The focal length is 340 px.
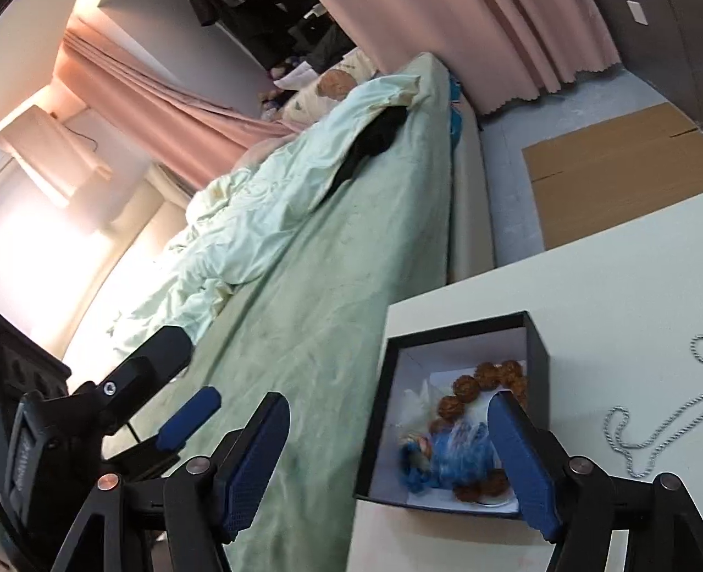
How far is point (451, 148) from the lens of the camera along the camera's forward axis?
2.732 ft

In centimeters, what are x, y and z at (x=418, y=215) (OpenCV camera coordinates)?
(9.9, -10.6, 49.5)

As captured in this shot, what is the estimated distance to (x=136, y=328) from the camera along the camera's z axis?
1.112 metres

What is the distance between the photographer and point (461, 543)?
0.525ft

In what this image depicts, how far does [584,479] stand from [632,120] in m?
1.321

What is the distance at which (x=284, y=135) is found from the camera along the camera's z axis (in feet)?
5.725

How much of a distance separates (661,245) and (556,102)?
140.2 cm

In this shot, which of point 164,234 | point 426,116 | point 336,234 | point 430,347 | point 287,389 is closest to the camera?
point 430,347

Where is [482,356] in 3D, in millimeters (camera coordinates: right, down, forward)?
(89, 47, 214)

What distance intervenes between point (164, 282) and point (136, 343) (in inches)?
10.10

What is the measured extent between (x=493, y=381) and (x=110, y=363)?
145.9 centimetres

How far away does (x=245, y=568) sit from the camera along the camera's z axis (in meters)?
0.252

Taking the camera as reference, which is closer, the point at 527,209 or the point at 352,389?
the point at 352,389

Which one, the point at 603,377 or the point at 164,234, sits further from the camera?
the point at 164,234

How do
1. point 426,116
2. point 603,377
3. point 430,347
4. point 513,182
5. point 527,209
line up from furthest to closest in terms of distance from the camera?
point 513,182, point 527,209, point 426,116, point 430,347, point 603,377

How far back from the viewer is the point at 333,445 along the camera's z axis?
0.292 metres

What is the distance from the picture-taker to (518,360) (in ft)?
0.669

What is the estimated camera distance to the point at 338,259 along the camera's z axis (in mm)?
516

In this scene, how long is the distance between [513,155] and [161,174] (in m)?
2.243

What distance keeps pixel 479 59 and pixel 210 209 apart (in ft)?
4.407

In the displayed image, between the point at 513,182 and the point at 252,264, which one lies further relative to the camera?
the point at 513,182

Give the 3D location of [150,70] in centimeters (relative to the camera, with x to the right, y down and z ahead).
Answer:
(-128.2, -134.9, 151.8)

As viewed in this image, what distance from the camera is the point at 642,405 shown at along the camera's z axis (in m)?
0.134
